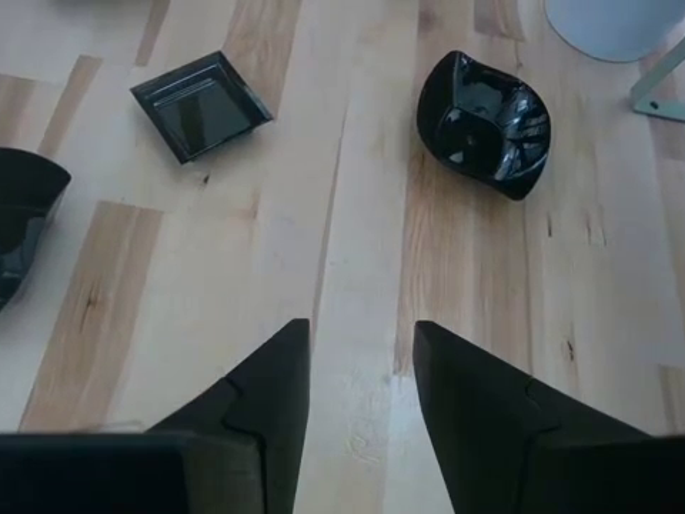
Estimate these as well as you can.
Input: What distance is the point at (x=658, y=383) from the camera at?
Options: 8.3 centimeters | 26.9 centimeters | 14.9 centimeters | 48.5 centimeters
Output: 26.9 centimeters
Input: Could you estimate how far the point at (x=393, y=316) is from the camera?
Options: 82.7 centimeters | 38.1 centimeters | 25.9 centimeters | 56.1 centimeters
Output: 25.9 centimeters
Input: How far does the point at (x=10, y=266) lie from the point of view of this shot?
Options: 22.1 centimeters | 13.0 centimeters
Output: 22.1 centimeters
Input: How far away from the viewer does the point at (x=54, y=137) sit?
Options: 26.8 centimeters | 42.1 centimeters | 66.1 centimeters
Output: 26.8 centimeters
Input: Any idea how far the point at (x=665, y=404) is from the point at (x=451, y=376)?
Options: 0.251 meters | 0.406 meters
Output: 0.251 meters
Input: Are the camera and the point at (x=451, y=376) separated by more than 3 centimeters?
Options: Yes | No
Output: Yes
